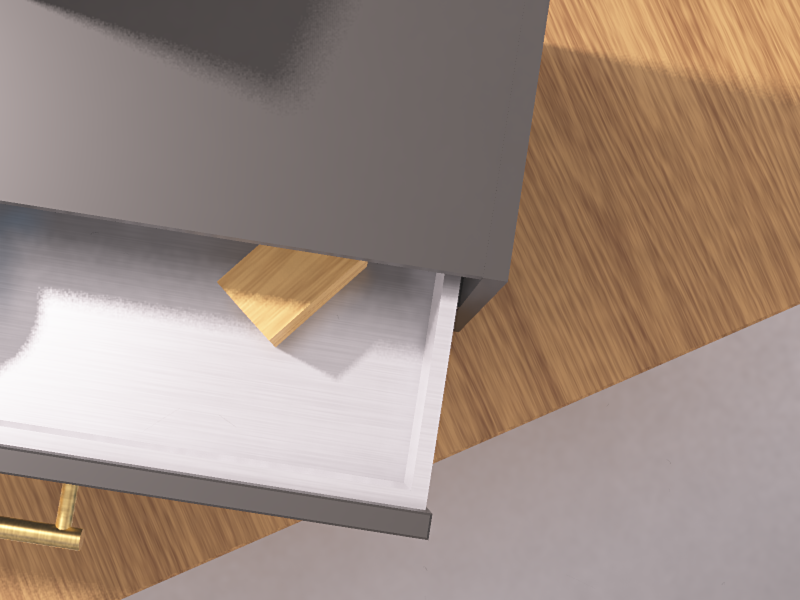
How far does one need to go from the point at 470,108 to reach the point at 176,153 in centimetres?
13.4

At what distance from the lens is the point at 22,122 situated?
2.139 feet

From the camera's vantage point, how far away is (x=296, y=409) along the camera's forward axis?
2.602ft

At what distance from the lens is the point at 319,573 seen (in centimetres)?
156.5

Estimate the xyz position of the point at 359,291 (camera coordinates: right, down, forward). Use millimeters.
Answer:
(-22, -5, 800)

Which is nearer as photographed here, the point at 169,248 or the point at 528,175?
the point at 169,248

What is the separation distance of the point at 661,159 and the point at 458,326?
0.617ft

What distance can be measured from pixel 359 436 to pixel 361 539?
31.45 inches

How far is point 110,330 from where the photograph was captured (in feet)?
2.606

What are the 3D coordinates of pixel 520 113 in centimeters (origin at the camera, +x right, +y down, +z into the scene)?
(5.4, -8.4, 65.8)

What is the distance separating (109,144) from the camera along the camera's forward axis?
652 millimetres

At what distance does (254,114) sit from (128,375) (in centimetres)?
20.3

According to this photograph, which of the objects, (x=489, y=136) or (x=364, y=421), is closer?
(x=489, y=136)

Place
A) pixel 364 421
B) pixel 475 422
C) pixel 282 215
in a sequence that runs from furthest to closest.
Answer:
pixel 475 422 > pixel 364 421 > pixel 282 215

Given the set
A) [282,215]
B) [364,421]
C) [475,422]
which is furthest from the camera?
[475,422]

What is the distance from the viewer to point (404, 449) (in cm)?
79.3

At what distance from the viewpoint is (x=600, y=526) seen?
157.8cm

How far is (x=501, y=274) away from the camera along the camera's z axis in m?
0.651

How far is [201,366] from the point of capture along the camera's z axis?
79.4 cm

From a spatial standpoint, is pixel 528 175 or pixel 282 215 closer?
pixel 282 215

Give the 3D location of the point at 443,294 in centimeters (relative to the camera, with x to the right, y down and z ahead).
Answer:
(2.1, -0.3, 69.0)

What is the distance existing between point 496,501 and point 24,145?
1008 mm

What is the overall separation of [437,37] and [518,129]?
5.6 centimetres
